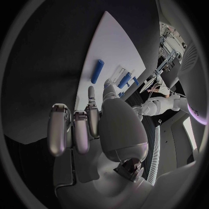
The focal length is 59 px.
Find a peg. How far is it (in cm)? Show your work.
Pixel: (97, 71)
Opposite edges: (91, 82), (101, 61)
Size in the image = sqrt((101 - 91)^2 + (82 - 61)^2) = 23 px
True size ≈ 4.9 cm
Distance = focal length * true size / size in the image = 59 * 4.9 / 23 = 12.6 cm
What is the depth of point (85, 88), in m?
0.16
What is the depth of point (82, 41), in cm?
7.3
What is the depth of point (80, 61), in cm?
10.0
